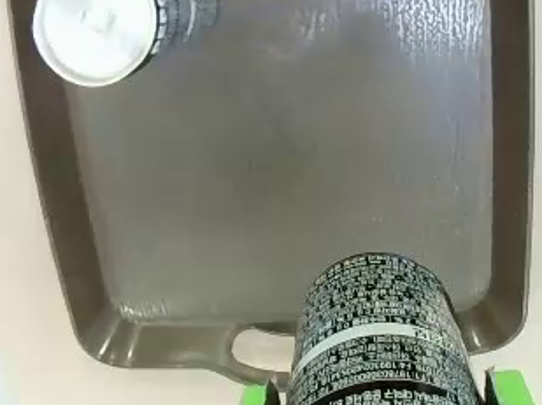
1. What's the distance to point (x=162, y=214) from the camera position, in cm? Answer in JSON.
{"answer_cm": 39.0}
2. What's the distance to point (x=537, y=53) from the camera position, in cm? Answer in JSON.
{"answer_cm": 32.8}
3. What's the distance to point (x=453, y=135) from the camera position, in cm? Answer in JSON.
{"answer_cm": 34.9}
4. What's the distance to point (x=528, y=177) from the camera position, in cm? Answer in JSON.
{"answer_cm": 32.6}
